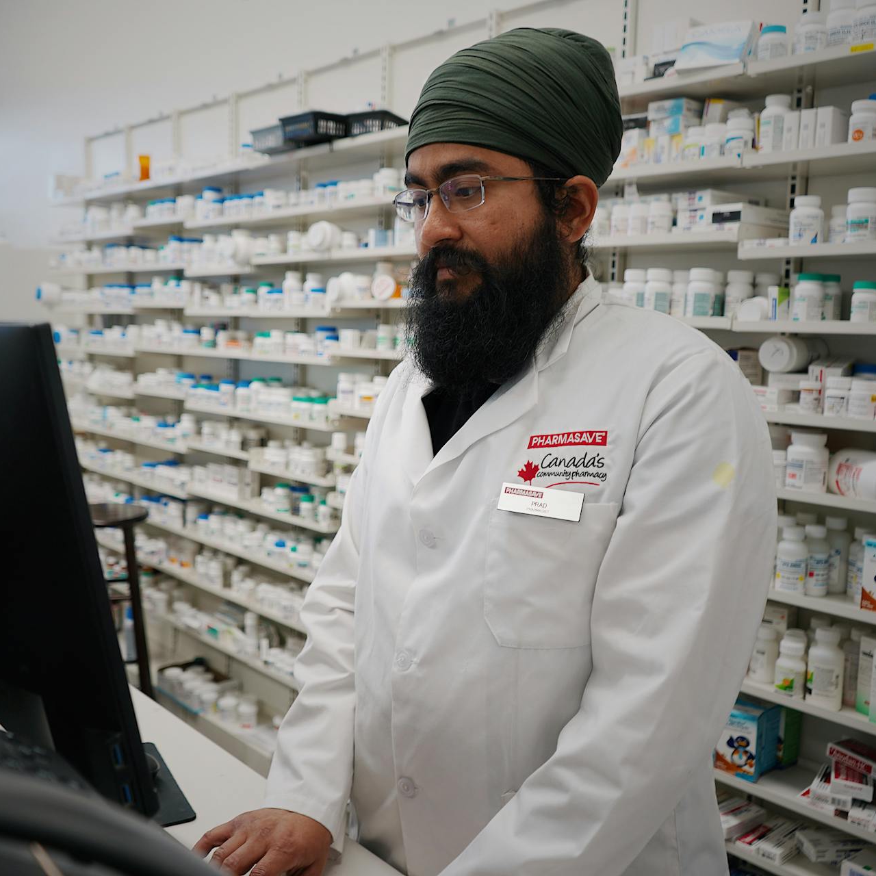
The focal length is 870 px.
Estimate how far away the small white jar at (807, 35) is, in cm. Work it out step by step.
Endpoints: (810, 12), (810, 52)
True span ~ 9.6 cm
Span in pixels = 52 - 12 = 40 px
Depth = focal length * true span / span in pixels = 870 * 9.6 / 40 = 208.8 cm
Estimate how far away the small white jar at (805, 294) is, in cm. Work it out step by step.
Endpoints: (807, 273), (807, 321)
True span ~ 11.9 cm
Span in pixels = 321 - 273 = 48 px
Depth = focal length * true span / span in pixels = 870 * 11.9 / 48 = 215.7 cm
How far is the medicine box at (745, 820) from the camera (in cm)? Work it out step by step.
Endpoints: (720, 815), (766, 815)
True span ~ 13.0 cm
Span in pixels = 766 - 720 = 46 px
Depth = focal length * true span / span in pixels = 870 * 13.0 / 46 = 245.9 cm
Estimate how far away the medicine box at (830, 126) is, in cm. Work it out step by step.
Endpoints: (830, 105), (830, 146)
True span ~ 9.8 cm
Span in pixels = 146 - 105 = 41 px
Depth = focal length * true span / span in pixels = 870 * 9.8 / 41 = 208.0 cm
